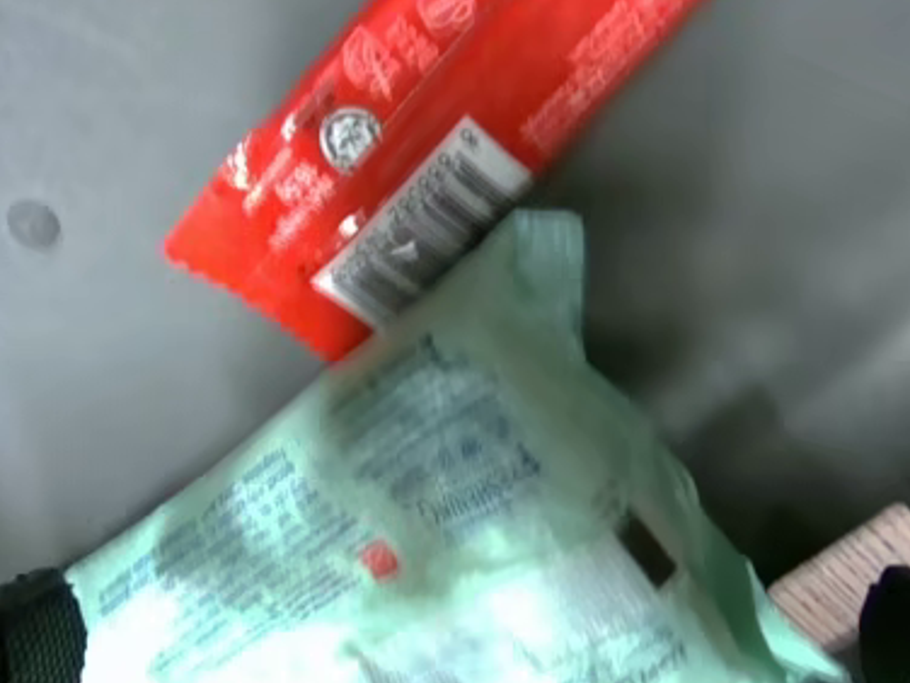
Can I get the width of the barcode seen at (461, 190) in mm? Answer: around 12 millimeters
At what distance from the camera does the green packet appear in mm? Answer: around 109 millimeters
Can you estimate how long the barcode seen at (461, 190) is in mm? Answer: around 31 millimeters
